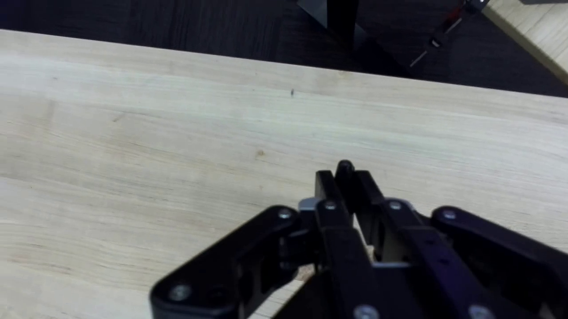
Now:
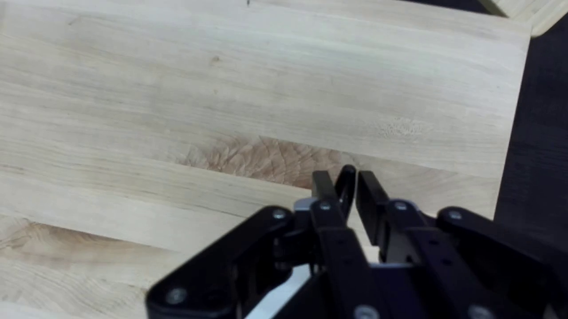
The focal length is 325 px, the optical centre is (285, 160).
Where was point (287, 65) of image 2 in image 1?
[336, 158]
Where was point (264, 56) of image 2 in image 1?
[311, 149]
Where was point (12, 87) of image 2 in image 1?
[60, 185]
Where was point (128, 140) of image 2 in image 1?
[172, 238]
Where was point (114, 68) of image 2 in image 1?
[158, 164]
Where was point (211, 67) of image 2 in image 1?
[255, 161]
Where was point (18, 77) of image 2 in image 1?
[65, 175]
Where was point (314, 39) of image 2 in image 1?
[364, 130]
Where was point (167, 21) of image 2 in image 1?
[211, 115]
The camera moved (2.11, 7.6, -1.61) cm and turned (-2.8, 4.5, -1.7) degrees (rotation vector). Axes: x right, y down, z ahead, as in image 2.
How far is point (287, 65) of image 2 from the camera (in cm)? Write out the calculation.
In image 1: (336, 158)
Lens distortion: small
Corrected for the turn = (336, 158) rotated by (2.8, -4.5, 1.7) degrees = (310, 143)
Parallax in y = 143 - 65 = 78 px
Pixels from centre = 143 - 160 = -17 px
Depth = (focal length × move down - pixels from centre × move ahead) / parallax = (325 × 7.6 - (-17) × (-1.61)) / 78 = (2470 - 27.37) / 78 = 2442.63 / 78 = 31.3 cm
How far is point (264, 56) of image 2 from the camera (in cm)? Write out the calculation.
In image 1: (311, 149)
Lens distortion: small
Corrected for the turn = (311, 149) rotated by (2.8, -4.5, 1.7) degrees = (286, 134)
Parallax in y = 134 - 56 = 78 px
Pixels from centre = 134 - 160 = -26 px
Depth = (focal length × move down - pixels from centre × move ahead) / parallax = (325 × 7.6 - (-26) × (-1.61)) / 78 = (2470 - 41.86) / 78 = 2428.14 / 78 = 31.1 cm
